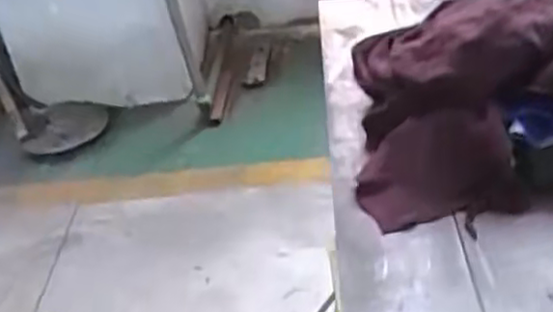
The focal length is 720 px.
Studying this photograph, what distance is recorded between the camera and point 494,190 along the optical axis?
61.9 cm

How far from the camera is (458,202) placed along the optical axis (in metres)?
0.619

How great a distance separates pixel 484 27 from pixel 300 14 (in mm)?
1674

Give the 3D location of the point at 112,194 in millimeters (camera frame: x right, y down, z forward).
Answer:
(-400, 95, 1807)

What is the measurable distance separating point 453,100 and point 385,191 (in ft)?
0.373

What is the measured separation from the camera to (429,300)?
1.769 feet

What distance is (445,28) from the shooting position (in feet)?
2.314

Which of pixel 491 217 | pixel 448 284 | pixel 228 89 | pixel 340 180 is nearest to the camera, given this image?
pixel 448 284

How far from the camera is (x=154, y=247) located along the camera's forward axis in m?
1.741

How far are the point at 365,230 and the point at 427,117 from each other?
144 millimetres

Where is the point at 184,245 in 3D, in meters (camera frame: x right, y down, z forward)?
(-0.213, 0.210, 1.703)

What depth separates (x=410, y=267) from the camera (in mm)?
577

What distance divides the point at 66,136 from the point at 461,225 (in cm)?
148.0

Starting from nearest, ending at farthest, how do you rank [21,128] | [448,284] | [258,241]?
[448,284] → [258,241] → [21,128]

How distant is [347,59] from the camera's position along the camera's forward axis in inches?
34.30

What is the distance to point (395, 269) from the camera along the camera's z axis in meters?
0.575

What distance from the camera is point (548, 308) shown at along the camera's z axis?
51.2 centimetres

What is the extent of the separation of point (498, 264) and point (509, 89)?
0.170 meters

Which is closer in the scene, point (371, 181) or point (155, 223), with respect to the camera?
point (371, 181)

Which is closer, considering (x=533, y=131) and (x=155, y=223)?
(x=533, y=131)

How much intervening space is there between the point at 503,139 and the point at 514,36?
0.099 metres

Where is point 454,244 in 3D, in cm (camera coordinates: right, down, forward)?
(14.9, 7.5, 59.5)

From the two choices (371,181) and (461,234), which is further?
(371,181)
